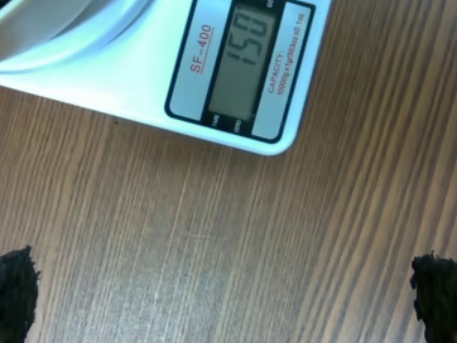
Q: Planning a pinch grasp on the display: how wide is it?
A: 2.0 centimetres
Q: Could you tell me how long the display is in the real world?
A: 5.0 centimetres
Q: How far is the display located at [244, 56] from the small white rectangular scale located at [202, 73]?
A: 2.1 centimetres
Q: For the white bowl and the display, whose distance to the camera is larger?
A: the display
